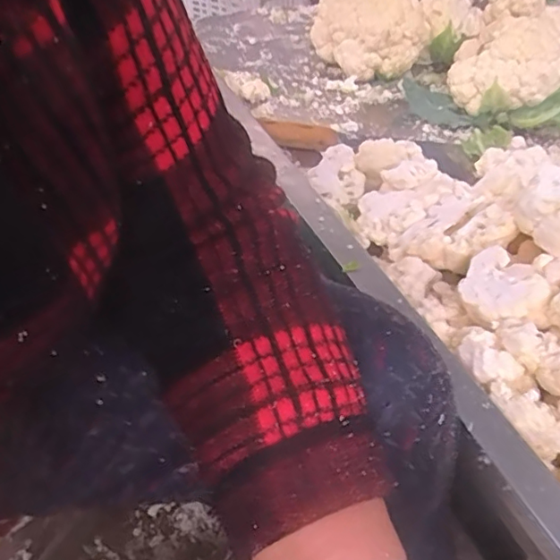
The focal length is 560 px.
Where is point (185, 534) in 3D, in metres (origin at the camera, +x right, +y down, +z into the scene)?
(-0.126, 0.340, 0.752)

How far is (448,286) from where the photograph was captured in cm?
51.5

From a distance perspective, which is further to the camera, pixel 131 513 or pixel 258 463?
pixel 131 513

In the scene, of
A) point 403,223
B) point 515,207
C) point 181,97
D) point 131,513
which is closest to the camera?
point 181,97

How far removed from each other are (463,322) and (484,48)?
47.4 centimetres

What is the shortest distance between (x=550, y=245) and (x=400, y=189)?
16.0 centimetres

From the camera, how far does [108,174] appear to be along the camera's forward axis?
0.23 metres

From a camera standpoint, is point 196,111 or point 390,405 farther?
point 390,405

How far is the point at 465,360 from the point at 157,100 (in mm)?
311

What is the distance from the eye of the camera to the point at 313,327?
297 millimetres

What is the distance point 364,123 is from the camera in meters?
0.81

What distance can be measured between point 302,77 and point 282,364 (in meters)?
0.69

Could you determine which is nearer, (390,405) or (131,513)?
(390,405)

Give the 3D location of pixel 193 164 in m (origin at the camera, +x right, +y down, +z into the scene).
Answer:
(-0.043, -0.058, 0.279)

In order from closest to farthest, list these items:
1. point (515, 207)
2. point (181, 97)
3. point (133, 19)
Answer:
1. point (133, 19)
2. point (181, 97)
3. point (515, 207)

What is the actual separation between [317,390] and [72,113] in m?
0.16

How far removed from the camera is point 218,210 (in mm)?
297

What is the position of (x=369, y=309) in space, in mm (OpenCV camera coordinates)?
(58, 19, 359)

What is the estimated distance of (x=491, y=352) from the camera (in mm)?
422

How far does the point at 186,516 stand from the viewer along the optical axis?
2.521 ft

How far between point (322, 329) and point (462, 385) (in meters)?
0.17

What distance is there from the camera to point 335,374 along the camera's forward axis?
286mm

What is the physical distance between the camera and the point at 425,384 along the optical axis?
337 millimetres
